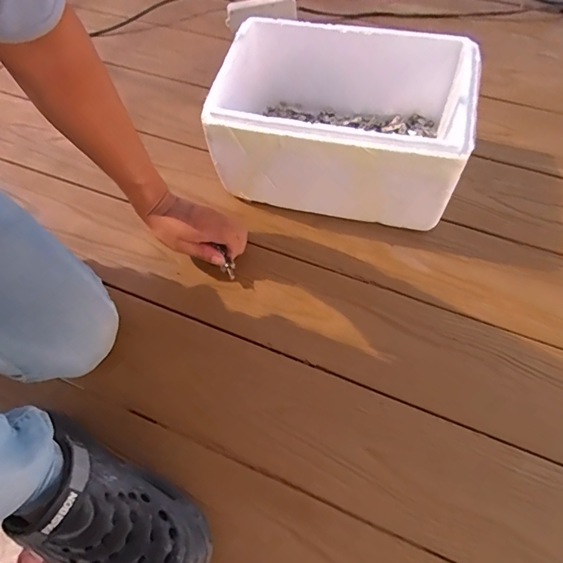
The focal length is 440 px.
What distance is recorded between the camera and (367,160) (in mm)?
539

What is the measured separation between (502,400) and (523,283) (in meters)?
0.172

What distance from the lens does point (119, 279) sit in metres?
0.639

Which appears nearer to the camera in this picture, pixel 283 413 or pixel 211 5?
pixel 283 413

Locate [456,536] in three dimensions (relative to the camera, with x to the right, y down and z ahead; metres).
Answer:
(0.191, 0.277, 0.475)

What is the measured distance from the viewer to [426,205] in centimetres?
58.5

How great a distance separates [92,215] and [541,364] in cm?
68.7

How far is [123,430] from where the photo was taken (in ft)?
1.739

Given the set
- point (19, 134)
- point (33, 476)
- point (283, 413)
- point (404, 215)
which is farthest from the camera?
point (19, 134)

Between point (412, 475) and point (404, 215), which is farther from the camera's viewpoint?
point (404, 215)

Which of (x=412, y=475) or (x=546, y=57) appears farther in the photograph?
(x=546, y=57)

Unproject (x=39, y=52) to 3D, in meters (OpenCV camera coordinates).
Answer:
(-0.238, -0.226, 0.429)

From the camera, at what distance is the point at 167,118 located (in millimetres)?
751

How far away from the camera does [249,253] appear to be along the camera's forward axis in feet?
2.144

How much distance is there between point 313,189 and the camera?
0.628 m

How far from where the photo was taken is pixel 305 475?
51.6cm

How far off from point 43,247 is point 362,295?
40.6cm

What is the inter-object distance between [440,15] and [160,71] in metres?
0.565

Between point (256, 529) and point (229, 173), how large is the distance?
0.461m

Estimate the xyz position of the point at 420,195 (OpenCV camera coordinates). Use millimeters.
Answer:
(181, -112, 567)

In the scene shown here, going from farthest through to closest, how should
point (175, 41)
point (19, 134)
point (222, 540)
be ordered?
point (175, 41) > point (19, 134) > point (222, 540)

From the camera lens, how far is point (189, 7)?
3.018ft

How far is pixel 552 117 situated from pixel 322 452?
664mm
